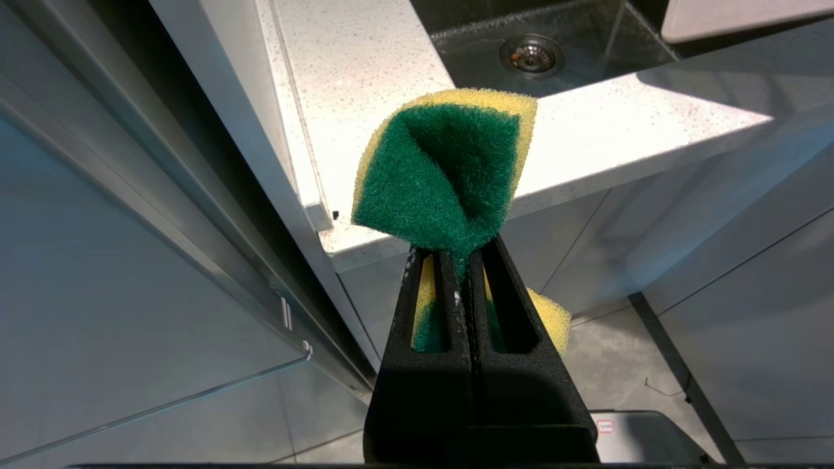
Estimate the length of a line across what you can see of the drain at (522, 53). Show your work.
Actual size ≈ 11.9 cm
Edges: (500, 49), (564, 62)
Size in pixels = √((564 − 500)² + (62 − 49)²) = 65 px
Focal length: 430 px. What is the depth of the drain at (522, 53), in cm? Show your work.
Distance = focal length × actual size ÷ size in pixels = 430 × 11.9 ÷ 65 = 78.7 cm
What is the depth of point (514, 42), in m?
0.799
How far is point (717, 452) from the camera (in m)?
1.030
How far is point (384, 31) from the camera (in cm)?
45.3
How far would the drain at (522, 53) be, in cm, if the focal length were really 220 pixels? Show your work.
Distance = focal length × actual size ÷ size in pixels = 220 × 11.9 ÷ 65 = 40.3 cm
